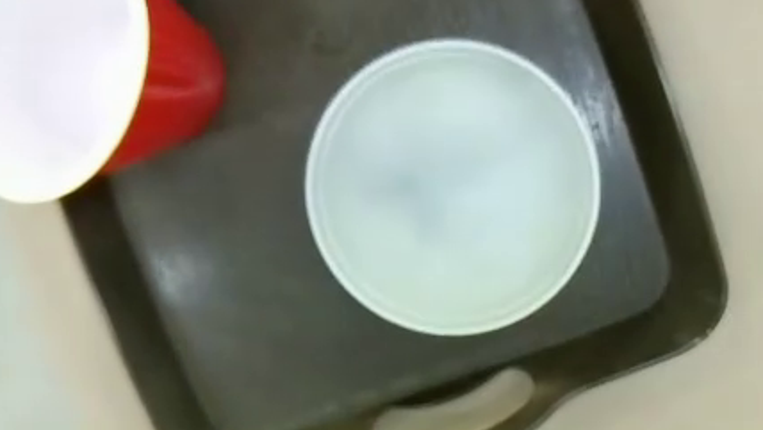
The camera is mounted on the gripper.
In this picture, how far from the camera is the white bowl at (455,161)?
Answer:
about 28.7 centimetres
To pick up the white bowl at (455,161), how wide is it across?
Answer:
about 13.0 centimetres
How far is the red cup at (77,72) from where the picture was taken?
Answer:
about 17.7 centimetres
